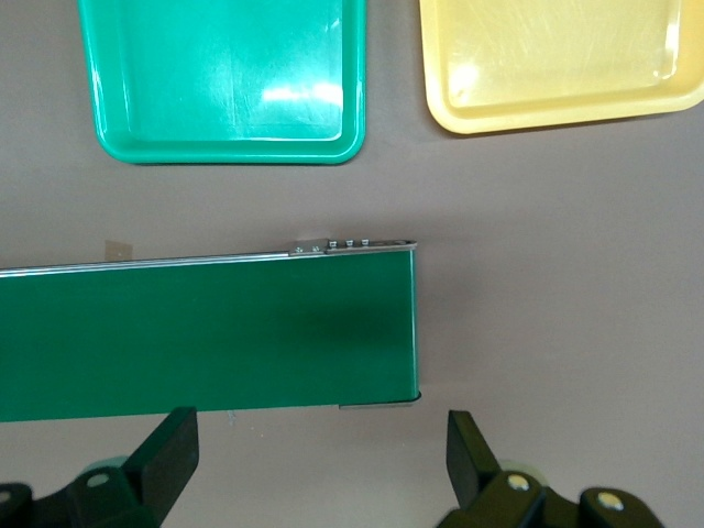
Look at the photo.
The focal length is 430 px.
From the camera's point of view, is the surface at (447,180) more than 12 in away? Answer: yes
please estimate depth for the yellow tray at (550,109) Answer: 15.6 in
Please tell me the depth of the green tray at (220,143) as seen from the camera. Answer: 16.4 in
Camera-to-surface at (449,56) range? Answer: 15.7 in
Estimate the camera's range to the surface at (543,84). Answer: 16.0 in
